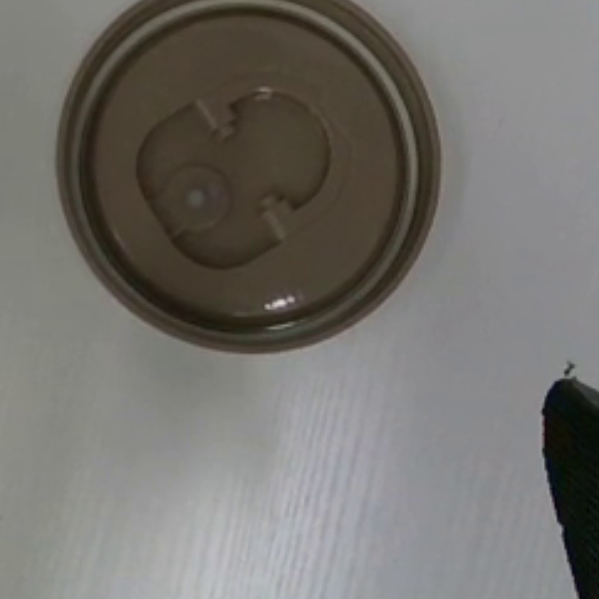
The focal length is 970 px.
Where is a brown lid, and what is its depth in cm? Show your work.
Position in the image: (251, 149)
Endpoints: (60, 160), (436, 160)
Size in the image = 436 - 60 = 376 px
Physical size: about 11.5 cm
Depth = focal length * physical size / size in the image = 970 * 11.5 / 376 = 29.7 cm
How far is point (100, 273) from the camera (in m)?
0.288
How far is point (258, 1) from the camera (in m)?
0.299
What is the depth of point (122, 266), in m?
0.291
